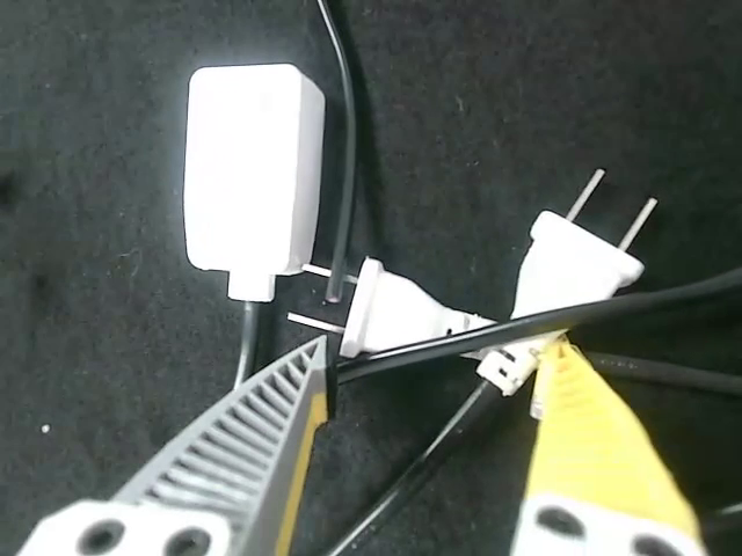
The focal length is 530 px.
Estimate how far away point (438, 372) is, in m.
0.131
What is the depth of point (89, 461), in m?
0.156
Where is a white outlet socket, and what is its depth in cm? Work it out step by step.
Location: (249, 169)
Opposite edges: (247, 300), (258, 65)
Apparent size = √((258 - 247)² + (300 - 65)²) = 235 px
Real size ≈ 5.7 cm
Depth = focal length × real size / apparent size = 530 × 5.7 / 235 = 12.9 cm
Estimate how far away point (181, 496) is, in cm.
8.0
